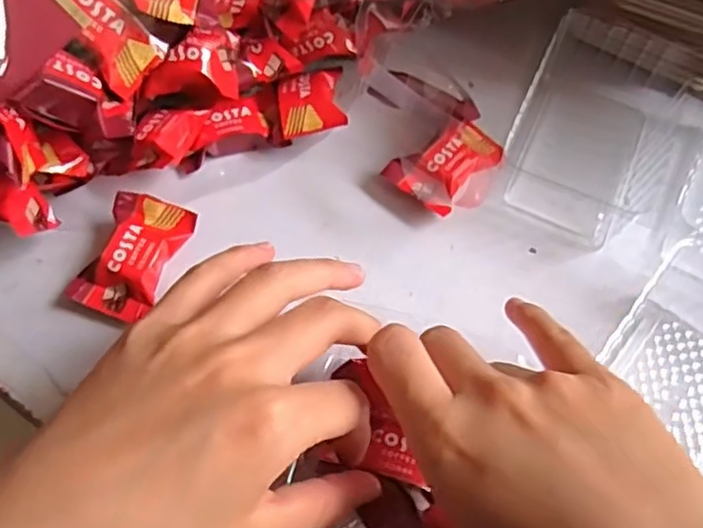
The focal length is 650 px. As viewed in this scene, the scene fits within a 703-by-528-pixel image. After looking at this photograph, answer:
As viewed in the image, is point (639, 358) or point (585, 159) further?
point (585, 159)

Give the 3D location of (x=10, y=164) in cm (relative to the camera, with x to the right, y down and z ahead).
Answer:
(-13.0, -3.8, 24.7)

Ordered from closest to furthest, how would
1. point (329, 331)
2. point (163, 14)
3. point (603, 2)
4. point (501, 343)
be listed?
point (329, 331)
point (163, 14)
point (501, 343)
point (603, 2)

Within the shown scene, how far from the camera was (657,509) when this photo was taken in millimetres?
161

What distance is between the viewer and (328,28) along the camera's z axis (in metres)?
0.327

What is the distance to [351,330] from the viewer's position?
22.8cm

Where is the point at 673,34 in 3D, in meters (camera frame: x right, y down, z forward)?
(0.162, -0.116, 0.326)

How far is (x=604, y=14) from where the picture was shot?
1.078ft

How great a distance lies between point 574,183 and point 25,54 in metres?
0.258

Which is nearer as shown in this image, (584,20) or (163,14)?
(163,14)

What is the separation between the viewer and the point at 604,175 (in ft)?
1.110

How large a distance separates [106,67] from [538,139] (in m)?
0.216

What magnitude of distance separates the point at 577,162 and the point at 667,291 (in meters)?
0.080

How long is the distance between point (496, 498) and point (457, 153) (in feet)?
0.619

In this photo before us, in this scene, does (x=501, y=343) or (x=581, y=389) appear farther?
(x=501, y=343)

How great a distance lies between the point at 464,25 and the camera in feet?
1.187

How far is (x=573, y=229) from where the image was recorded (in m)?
0.328

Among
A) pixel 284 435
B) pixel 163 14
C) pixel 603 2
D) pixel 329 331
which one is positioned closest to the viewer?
pixel 284 435

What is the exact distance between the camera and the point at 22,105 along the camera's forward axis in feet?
0.828

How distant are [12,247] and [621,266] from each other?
29.3 cm

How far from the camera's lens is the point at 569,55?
0.353m

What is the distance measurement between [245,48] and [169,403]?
20.0cm

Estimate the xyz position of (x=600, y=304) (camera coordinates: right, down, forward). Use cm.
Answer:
(11.8, 1.9, 30.5)
